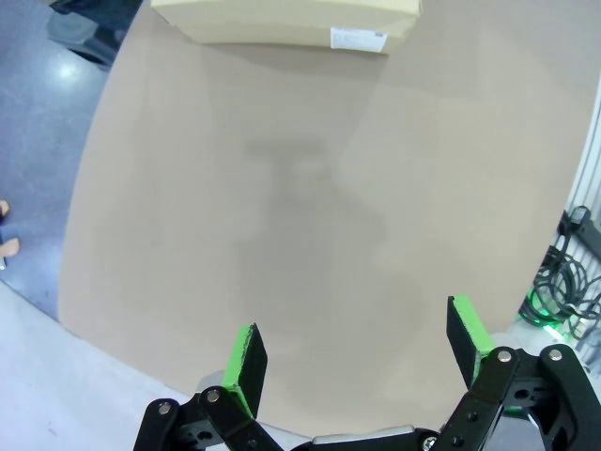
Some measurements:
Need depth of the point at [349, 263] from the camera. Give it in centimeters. 38.2 centimeters
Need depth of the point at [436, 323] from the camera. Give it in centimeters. 39.7 centimeters
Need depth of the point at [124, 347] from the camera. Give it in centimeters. 41.5 centimeters
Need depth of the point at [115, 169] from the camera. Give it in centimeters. 36.3 centimeters
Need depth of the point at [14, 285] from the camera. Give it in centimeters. 143.1 centimeters
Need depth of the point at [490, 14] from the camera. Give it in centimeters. 31.2 centimeters
